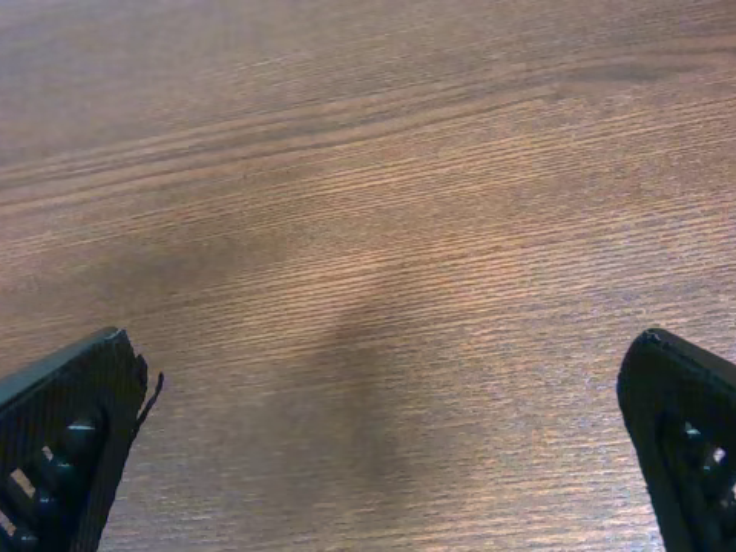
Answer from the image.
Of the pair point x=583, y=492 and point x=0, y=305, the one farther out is point x=0, y=305.
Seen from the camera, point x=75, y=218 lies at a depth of 287 millimetres.
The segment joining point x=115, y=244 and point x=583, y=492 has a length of 252 millimetres.
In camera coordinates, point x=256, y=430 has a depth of 207 millimetres.
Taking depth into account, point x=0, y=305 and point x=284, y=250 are 158 millimetres apart.
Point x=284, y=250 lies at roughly 247 millimetres from the camera.
